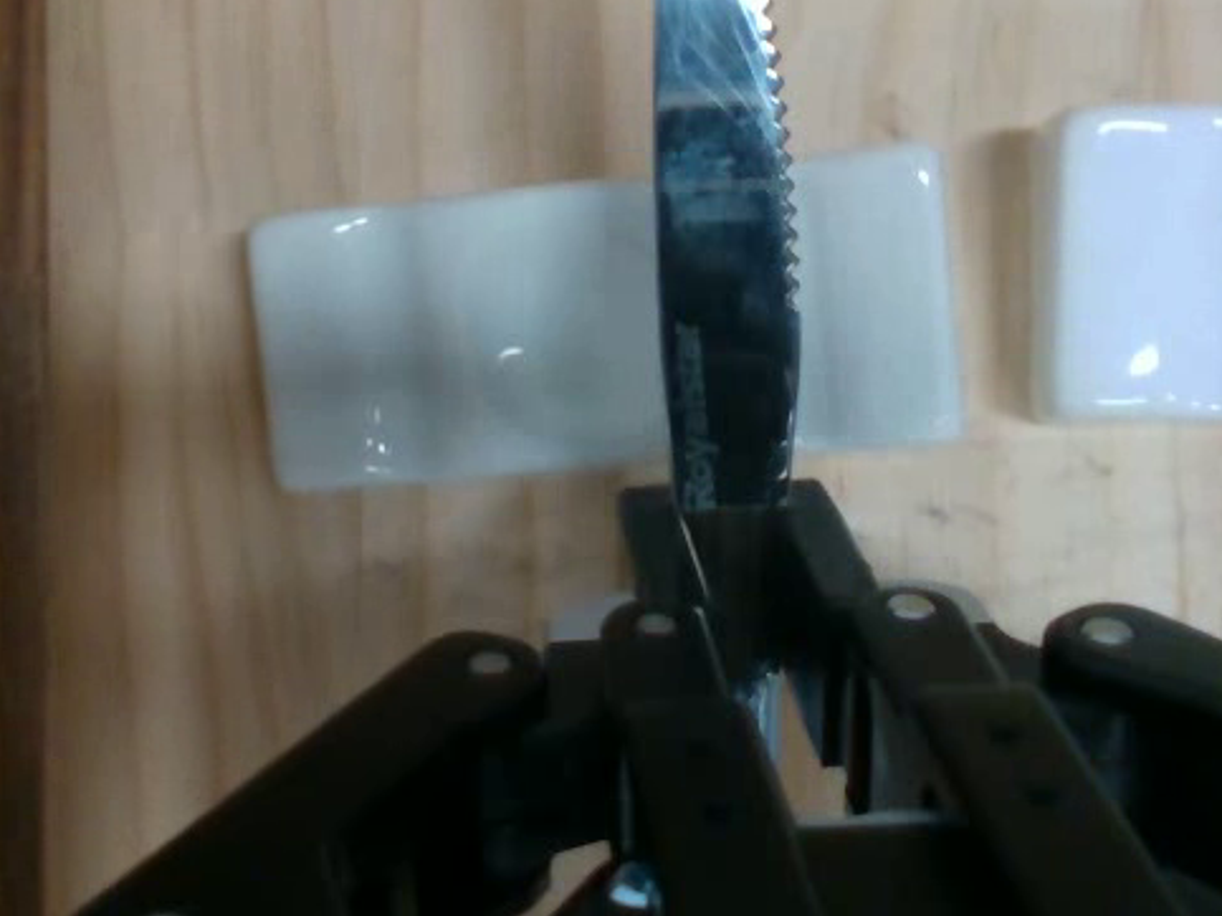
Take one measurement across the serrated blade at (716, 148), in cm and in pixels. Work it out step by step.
Real span ≈ 1.4 cm
Edges: (655, 151), (782, 146)
Apparent span = √((782 - 655)² + (151 - 146)²) = 127 px
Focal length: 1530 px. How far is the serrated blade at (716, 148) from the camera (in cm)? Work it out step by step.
Distance from the camera = focal length · real span / apparent span = 1530 · 1.4 / 127 = 16.9 cm
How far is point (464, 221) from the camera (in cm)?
22.3
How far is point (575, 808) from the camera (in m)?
0.143
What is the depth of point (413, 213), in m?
0.225
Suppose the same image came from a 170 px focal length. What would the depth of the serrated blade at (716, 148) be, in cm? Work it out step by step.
Distance from the camera = focal length · real span / apparent span = 170 · 1.4 / 127 = 1.9 cm
